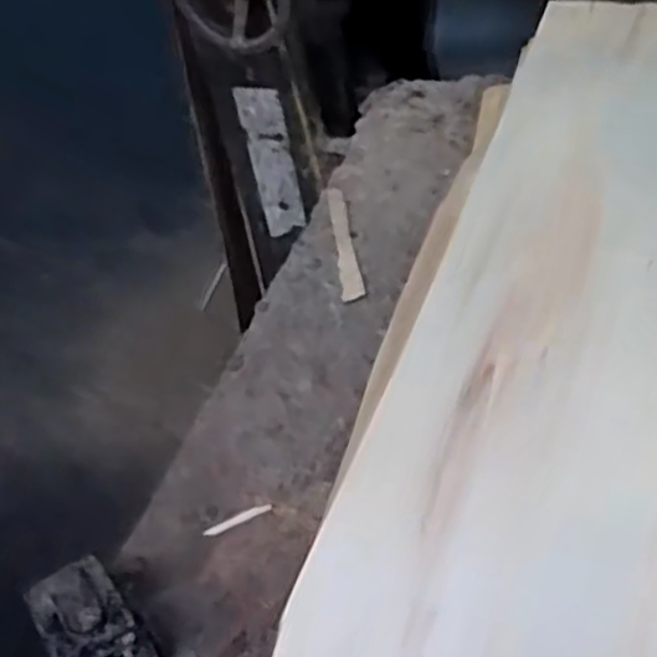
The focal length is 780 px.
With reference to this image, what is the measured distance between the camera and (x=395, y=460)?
60.7 cm

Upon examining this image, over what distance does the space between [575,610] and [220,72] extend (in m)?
1.03

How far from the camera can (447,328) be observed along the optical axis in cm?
71.8

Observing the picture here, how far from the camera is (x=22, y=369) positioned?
80.78 inches

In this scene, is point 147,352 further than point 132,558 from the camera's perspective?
Yes

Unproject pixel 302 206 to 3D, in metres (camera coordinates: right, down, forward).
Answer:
(-0.035, -0.188, 1.362)

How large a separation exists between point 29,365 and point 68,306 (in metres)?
0.18

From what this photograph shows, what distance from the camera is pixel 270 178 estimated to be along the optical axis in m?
1.36

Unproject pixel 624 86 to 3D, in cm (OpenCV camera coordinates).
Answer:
(37.1, -29.3, 100.7)

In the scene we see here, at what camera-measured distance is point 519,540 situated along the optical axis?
0.52m

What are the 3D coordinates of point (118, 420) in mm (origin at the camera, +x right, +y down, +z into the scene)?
(-531, 250, 2075)

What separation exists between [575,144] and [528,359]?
34.4 centimetres

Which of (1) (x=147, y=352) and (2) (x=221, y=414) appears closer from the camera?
(2) (x=221, y=414)

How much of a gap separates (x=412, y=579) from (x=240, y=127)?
963mm

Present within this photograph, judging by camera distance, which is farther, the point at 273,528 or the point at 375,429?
the point at 273,528

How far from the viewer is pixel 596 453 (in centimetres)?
56.0

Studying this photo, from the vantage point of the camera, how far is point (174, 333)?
215.2 centimetres

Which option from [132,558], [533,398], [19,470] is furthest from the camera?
[19,470]

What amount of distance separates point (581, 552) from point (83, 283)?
1862 mm

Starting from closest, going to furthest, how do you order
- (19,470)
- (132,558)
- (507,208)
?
(132,558), (507,208), (19,470)

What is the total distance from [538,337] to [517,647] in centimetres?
31.0

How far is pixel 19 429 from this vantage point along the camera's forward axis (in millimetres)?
2017

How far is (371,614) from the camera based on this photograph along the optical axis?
1.639 ft
